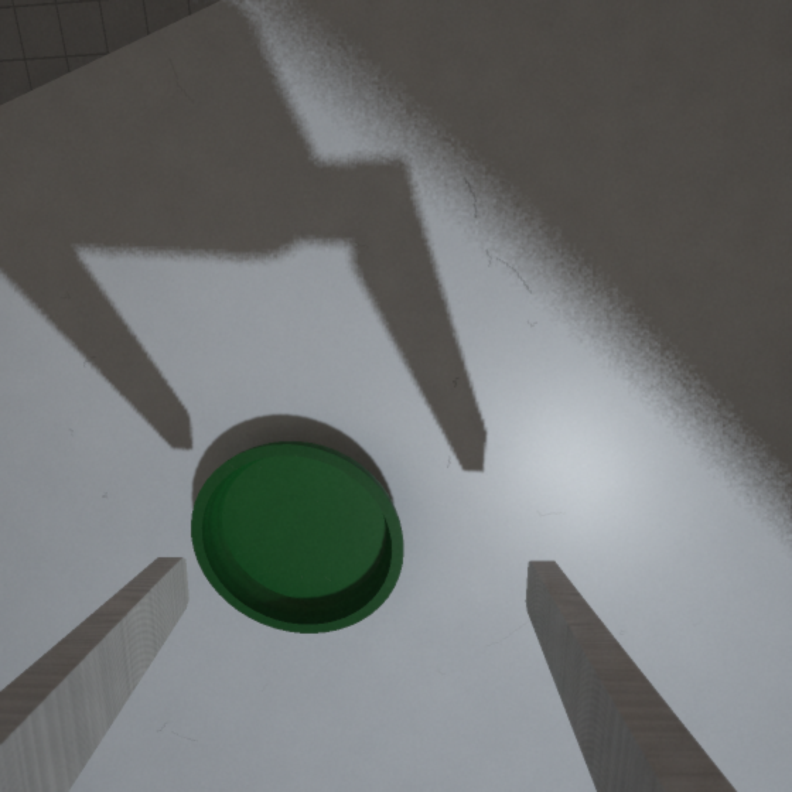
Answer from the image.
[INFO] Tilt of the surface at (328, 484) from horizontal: 0 degrees
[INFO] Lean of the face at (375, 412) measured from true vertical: 90 degrees
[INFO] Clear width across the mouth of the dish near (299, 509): 64 mm
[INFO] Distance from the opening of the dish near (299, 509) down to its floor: 9 mm
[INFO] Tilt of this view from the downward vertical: 17 degrees
